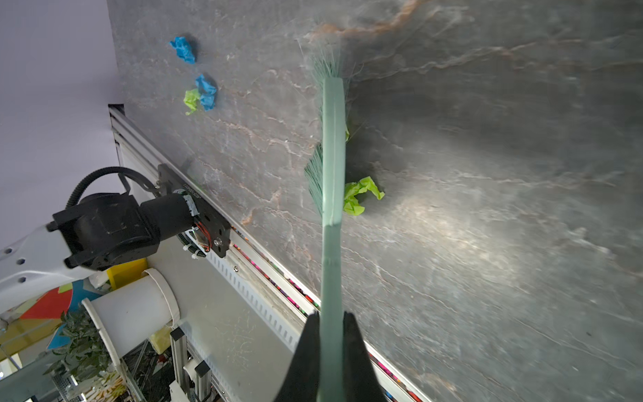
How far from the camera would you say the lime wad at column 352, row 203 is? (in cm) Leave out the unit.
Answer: 20.0
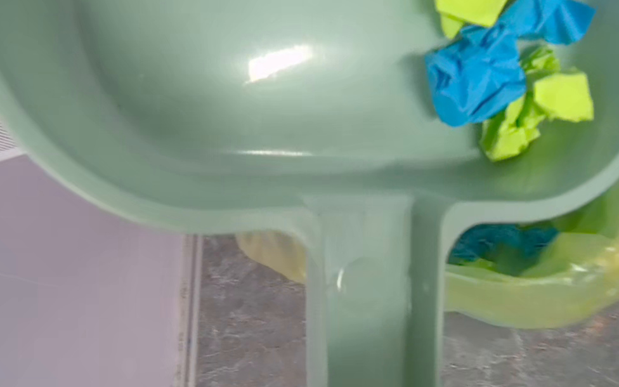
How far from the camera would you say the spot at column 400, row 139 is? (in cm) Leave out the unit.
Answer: 12.1
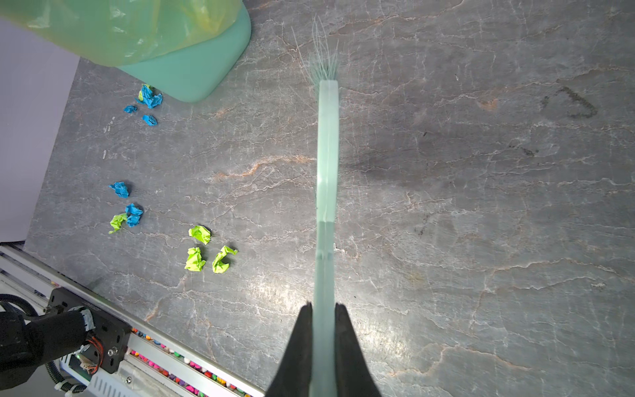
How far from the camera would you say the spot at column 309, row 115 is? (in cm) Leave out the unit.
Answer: 32.5
